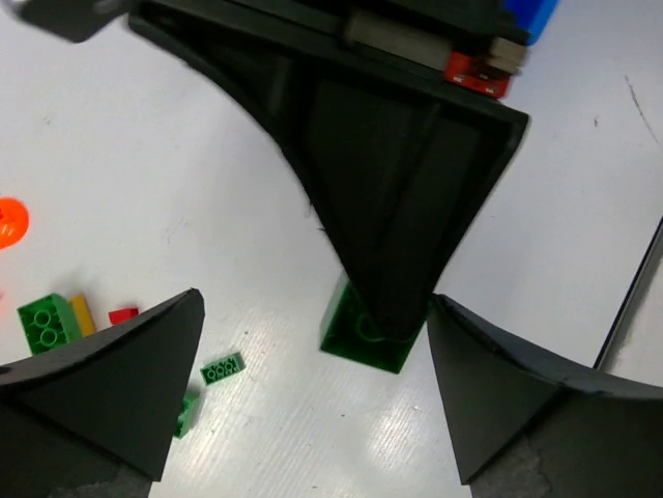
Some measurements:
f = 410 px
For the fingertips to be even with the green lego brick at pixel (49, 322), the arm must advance three inches.
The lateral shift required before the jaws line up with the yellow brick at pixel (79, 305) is eight inches left.
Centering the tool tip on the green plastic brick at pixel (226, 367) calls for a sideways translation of three inches left.
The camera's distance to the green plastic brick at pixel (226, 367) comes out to fourteen inches.
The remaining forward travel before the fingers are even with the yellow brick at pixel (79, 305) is four inches.
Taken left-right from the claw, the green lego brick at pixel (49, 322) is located nine inches left.
